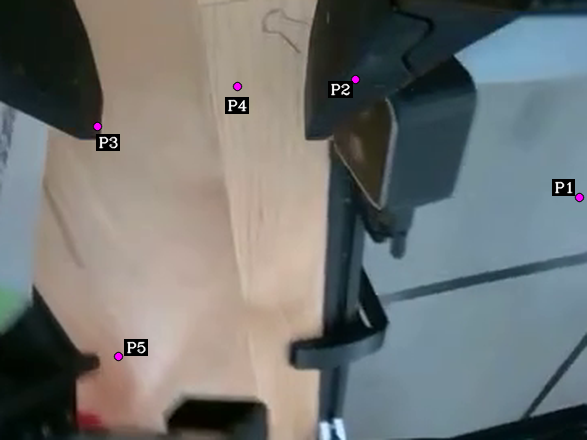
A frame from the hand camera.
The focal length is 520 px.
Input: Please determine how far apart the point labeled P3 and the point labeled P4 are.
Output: The distance is about 9 cm.
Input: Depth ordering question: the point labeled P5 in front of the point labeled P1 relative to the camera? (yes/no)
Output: yes
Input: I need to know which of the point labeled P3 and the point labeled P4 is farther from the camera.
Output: The point labeled P4, it's more distant.
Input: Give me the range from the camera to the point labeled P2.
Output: Close to 8 cm.
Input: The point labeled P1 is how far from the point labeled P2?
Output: Close to 183 cm.
